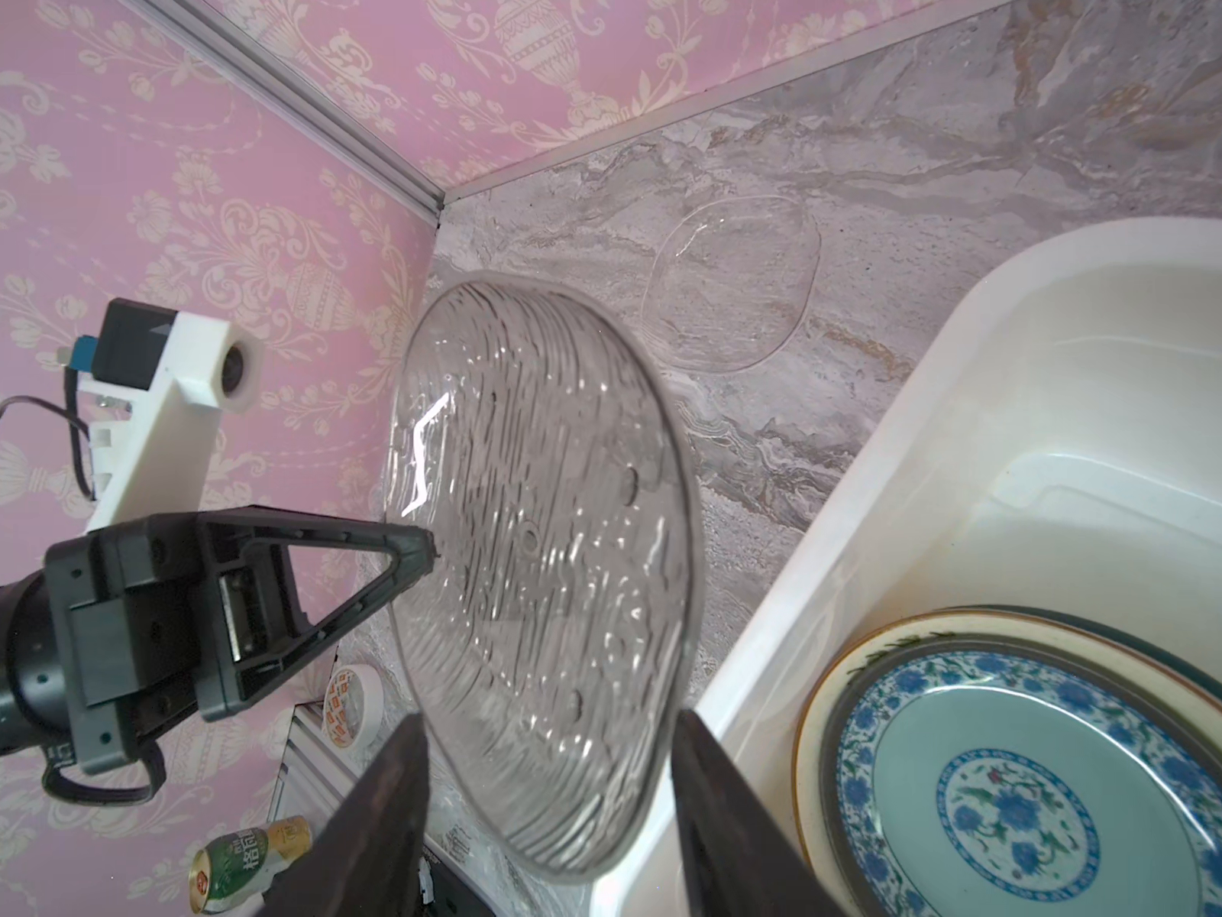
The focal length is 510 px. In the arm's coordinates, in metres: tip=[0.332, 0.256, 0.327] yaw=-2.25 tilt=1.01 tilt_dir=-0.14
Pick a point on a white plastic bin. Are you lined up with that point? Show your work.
White plastic bin: pixel (1058, 475)
Going straight down, the gripper lands at: (644, 723)
Error right in the picture ≈ 0.115 m
Error up in the picture ≈ 0.103 m
Picture right, in the arm's axes = (cos(yaw), sin(yaw)) = (cos(-2.25), sin(-2.25)) = (-0.628, -0.778)
Picture up, in the arm's axes = (-sin(yaw), cos(yaw)) = (0.778, -0.628)
Move = error right · picture right + error up · picture up = 0.115 · (-0.628, -0.778) + 0.103 · (0.778, -0.628) = (0.008, -0.154) m
New position = tip + move = (0.332, 0.256) + (0.008, -0.154) = (0.340, 0.102) m
Distance to move = √(0.008² + (-0.154)²) = 0.154 m
Lined up (within 0.02 m)? 0.154 ≥ 0.02, so no
